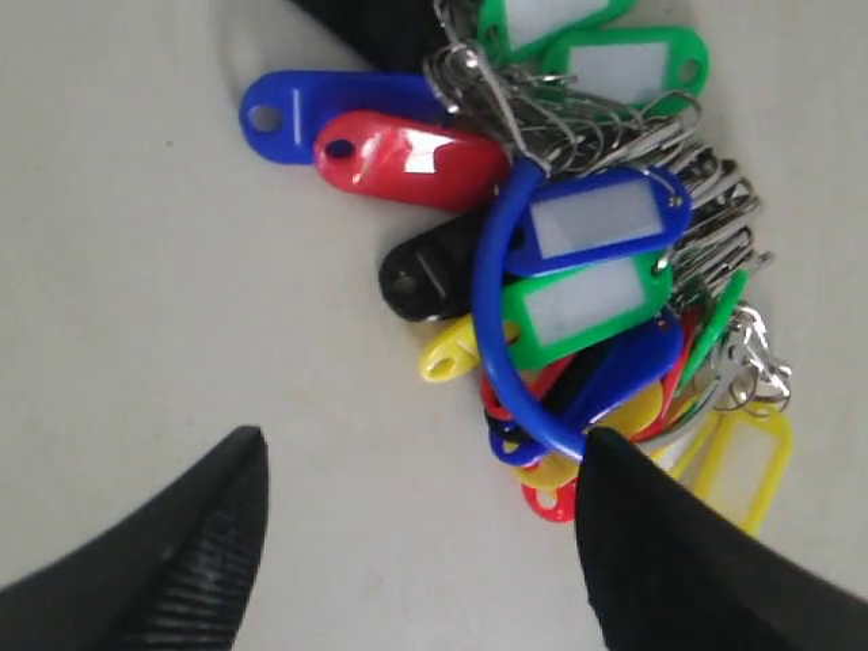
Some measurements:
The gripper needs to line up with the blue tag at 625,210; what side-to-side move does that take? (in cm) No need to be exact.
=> 5 centimeters to the right
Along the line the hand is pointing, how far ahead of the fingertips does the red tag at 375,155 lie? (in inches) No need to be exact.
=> About 2 inches
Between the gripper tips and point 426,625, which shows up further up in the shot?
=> The gripper tips
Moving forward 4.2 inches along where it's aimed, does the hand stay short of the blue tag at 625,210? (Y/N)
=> N
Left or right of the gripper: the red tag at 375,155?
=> Left
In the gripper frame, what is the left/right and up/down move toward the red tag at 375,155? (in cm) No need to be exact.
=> 1 centimeter to the left, then 5 centimeters up
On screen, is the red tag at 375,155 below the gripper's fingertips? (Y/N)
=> N
